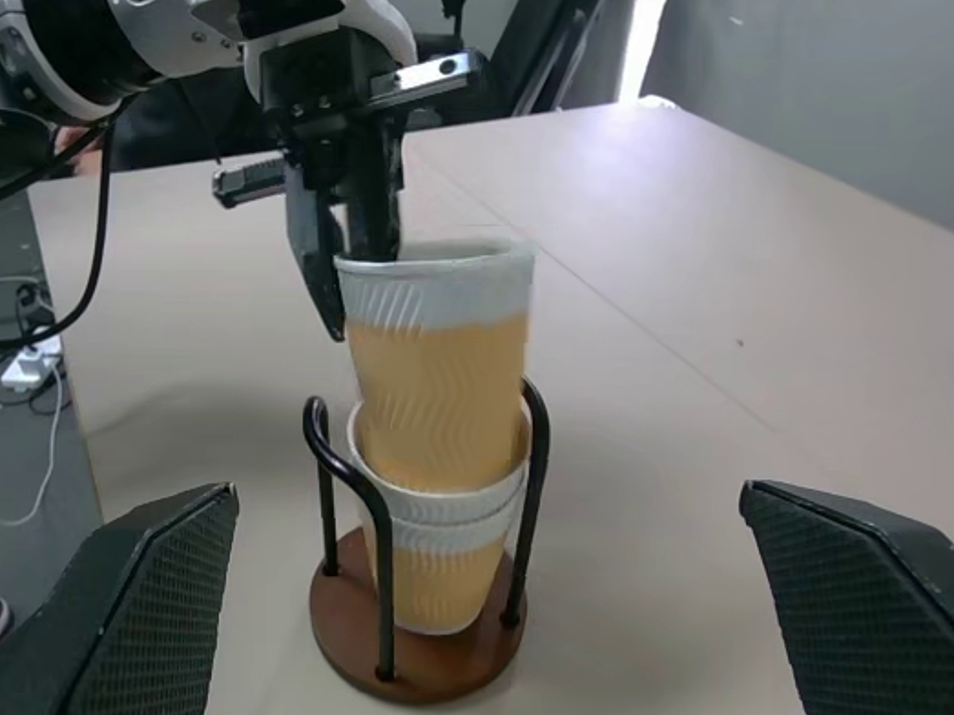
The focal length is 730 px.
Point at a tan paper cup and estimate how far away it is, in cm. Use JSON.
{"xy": [436, 320], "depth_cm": 21.9}
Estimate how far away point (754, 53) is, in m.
0.895
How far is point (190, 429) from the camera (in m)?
0.421
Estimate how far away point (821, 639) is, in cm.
8.4
